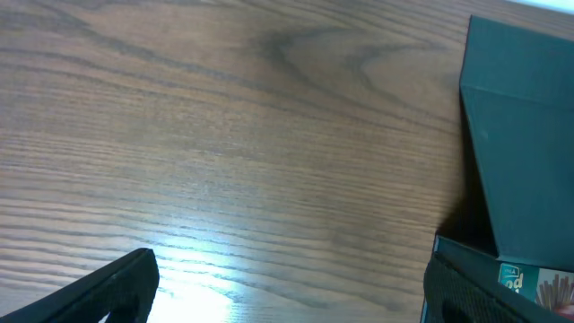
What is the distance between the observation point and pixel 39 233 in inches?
10.44

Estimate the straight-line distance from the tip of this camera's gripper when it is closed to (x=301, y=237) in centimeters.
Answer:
20.5

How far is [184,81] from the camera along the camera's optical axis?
0.280 meters

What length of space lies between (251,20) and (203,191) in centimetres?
17.6

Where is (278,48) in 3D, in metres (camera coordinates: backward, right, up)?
(-0.291, -0.011, 0.113)

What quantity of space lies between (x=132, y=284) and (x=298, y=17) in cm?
28.4

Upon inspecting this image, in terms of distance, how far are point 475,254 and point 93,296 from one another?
0.292 meters

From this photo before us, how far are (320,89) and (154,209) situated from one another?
0.201 m

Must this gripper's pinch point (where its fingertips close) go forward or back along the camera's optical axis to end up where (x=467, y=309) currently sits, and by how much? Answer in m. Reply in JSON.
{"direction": "back", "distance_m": 0.022}

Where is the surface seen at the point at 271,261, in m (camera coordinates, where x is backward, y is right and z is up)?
(-0.292, -0.018, -0.100)

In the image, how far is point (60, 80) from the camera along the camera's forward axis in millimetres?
267

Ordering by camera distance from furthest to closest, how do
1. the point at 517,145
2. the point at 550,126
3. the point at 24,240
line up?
1. the point at 550,126
2. the point at 517,145
3. the point at 24,240

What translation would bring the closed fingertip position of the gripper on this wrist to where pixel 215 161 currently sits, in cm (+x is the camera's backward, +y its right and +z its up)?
(-18.9, -7.1, 3.5)

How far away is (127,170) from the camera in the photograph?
27.4 cm

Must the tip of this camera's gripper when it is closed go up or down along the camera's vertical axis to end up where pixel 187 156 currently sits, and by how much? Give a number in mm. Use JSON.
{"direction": "up", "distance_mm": 39}

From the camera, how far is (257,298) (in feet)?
0.953

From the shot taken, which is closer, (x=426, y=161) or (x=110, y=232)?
(x=110, y=232)

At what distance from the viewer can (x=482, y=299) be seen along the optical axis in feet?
0.220

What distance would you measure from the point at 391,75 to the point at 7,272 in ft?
1.354

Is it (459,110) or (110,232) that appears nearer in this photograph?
(110,232)

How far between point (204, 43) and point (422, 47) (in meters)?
0.227

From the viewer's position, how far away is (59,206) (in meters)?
0.267

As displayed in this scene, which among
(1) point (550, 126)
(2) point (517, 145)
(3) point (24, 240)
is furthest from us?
(1) point (550, 126)

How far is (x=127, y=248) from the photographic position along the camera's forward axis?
27.5 cm

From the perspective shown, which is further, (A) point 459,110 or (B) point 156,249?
(A) point 459,110

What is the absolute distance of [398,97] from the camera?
1.008 ft

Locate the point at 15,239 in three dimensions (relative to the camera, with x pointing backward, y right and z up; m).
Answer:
(-0.263, -0.249, -0.070)
